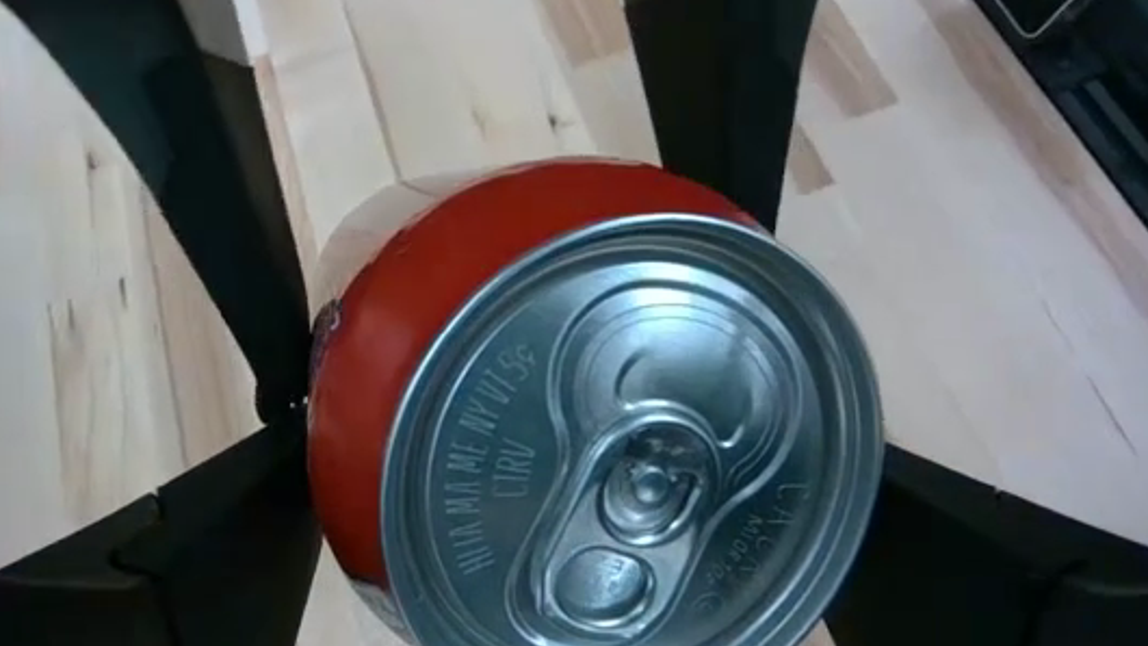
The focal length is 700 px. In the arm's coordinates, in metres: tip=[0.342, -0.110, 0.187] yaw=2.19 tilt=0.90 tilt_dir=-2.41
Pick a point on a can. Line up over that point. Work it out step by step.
Can: at (598, 436)
Spot straight below the gripper: (552, 435)
Gap right in the picture ≈ 0.007 m
Gap up in the picture ≈ -0.015 m
Picture right, in the arm's axes = (cos(yaw), sin(yaw)) = (cos(2.19), sin(2.19)) = (-0.580, 0.814)
Picture up, in the arm's axes = (-sin(yaw), cos(yaw)) = (-0.814, -0.580)
Move = gap right · picture right + gap up · picture up = 0.007 · (-0.580, 0.814) + (-0.015) · (-0.814, -0.580) = (0.008, 0.014) m
New position = tip + move = (0.342, -0.110) + (0.008, 0.014) = (0.350, -0.096) m
Distance to move = √(0.008² + 0.014²) = 0.016 m
Lined up already (within 0.02 m)? 0.016 < 0.02, so yes
